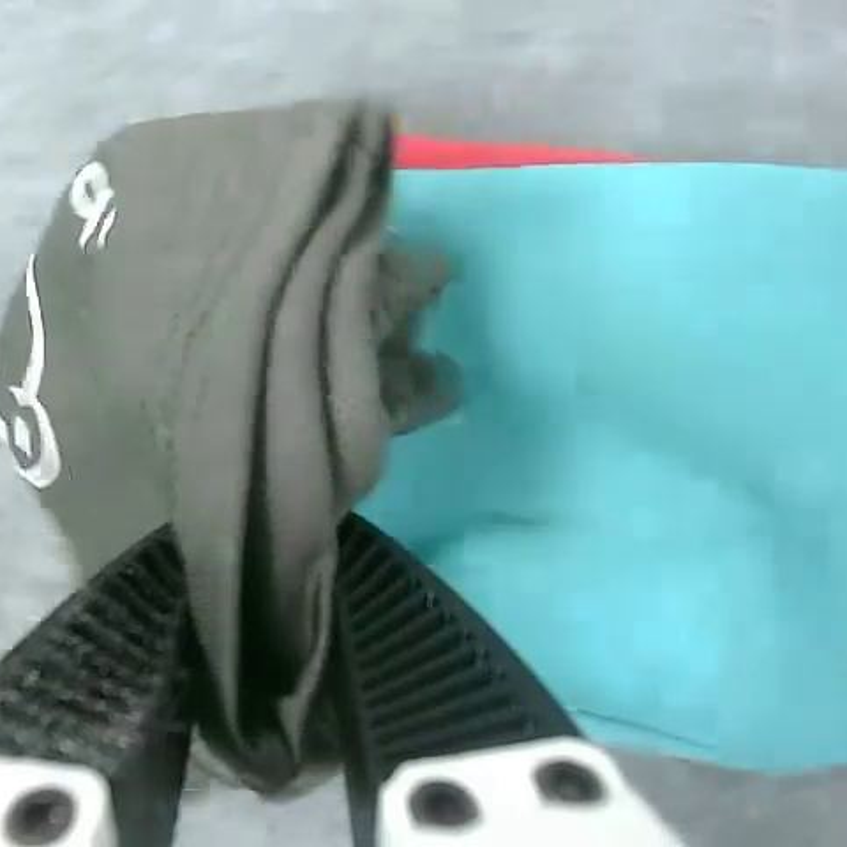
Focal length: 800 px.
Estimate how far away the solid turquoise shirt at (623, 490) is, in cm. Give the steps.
True size ≈ 14.1 cm
Edge pixels: (623, 164), (623, 743)
Size in the image = 743 - 164 = 579 px
Distance from the camera = focal length × true size / size in the image = 800 × 14.1 / 579 = 19.5 cm
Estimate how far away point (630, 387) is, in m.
0.20
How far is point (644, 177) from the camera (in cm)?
19.9
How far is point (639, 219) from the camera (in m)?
0.20
